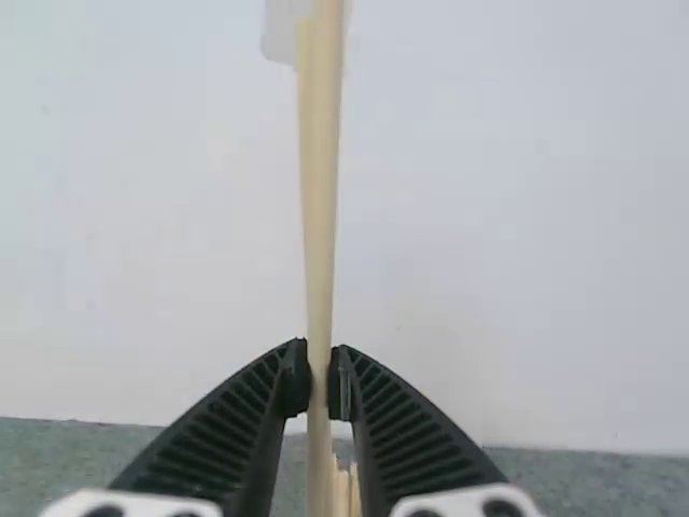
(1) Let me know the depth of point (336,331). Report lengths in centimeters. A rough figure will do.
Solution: Around 43cm.
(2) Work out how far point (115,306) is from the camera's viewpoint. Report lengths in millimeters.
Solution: Somewhere near 411mm.
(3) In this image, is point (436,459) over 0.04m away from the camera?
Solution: Yes
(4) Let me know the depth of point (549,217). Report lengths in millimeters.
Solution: Depth: 386mm.
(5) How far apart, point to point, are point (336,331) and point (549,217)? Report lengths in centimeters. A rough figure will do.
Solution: It's about 20cm.
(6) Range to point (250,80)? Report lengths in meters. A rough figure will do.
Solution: Its depth is about 0.33m.
